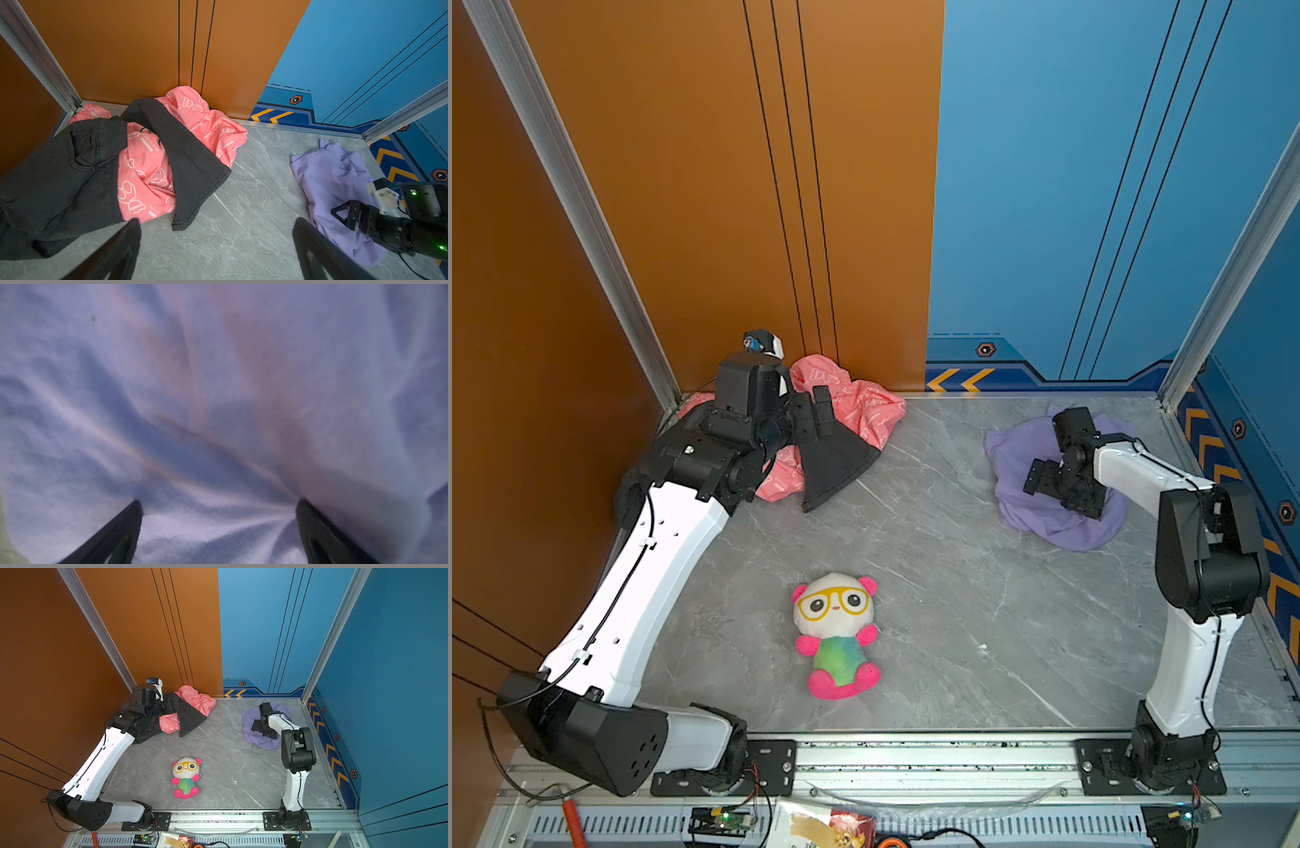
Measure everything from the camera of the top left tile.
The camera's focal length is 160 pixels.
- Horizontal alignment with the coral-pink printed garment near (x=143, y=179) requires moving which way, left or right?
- Left
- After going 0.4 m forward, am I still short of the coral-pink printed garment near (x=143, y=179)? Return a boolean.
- False
